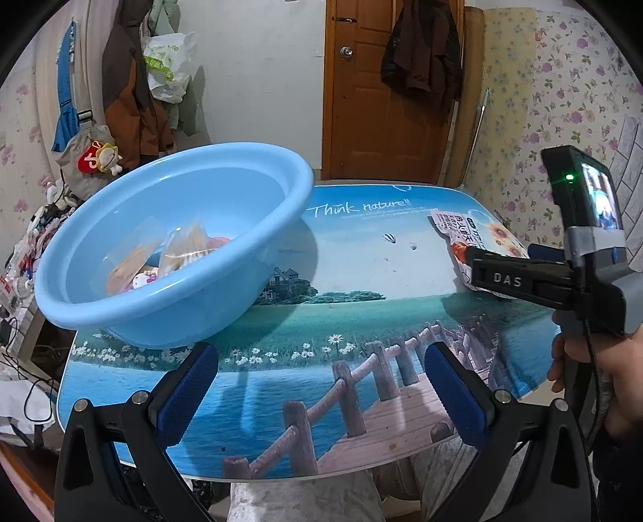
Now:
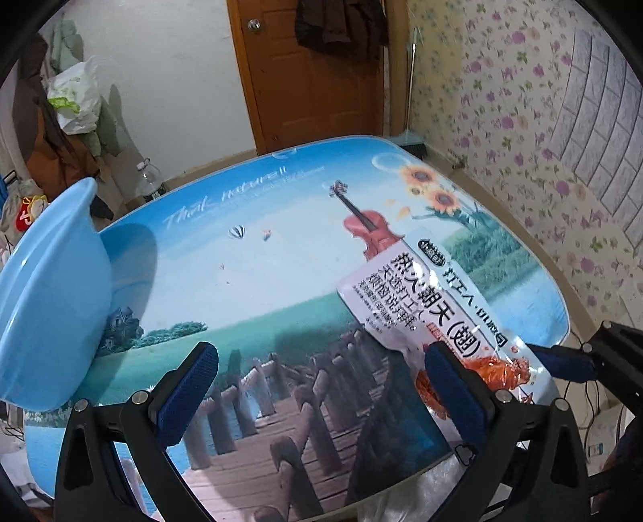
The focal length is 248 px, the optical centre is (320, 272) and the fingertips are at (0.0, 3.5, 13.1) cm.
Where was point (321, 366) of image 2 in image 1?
[465, 331]
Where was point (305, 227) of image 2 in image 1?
[439, 248]
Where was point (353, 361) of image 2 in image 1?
[481, 332]
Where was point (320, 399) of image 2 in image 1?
[467, 350]
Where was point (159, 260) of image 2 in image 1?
[317, 239]
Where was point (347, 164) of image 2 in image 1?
[451, 210]
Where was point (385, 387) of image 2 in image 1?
[497, 348]
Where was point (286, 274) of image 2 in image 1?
[435, 275]
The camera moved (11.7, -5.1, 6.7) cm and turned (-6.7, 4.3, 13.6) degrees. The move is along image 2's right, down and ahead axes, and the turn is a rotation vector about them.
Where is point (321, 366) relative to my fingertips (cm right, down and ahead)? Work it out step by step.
Match in image 1: (465, 331)
Lens distortion: too large to triangulate
Depth ≈ 12.9 cm
Right of the camera ≈ 0.0 cm
Down from the camera ≈ 5.2 cm
Offset = (right, down, depth) - fingertips = (0.0, 5.2, 12.9) - (0.0, 3.5, 13.1) = (0.0, 1.7, -0.2) cm
Would closing now pinch that exact spot? maybe
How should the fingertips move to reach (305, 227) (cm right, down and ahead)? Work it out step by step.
Match in image 1: (439, 248)
Lens distortion: too large to triangulate
Depth ≈ 20.3 cm
Right of the camera = (x - centre x) * depth / focal length = (305 - 320) * 20.3 / 248 = -1.2 cm
Down from the camera = (y - centre y) * depth / focal length = (227 - 272) * 20.3 / 248 = -3.7 cm
Offset = (right, down, depth) - fingertips = (-1.2, -3.7, 20.3) - (0.0, 3.5, 13.1) = (-1.2, -7.2, 7.2) cm
Would closing now pinch that exact spot? no
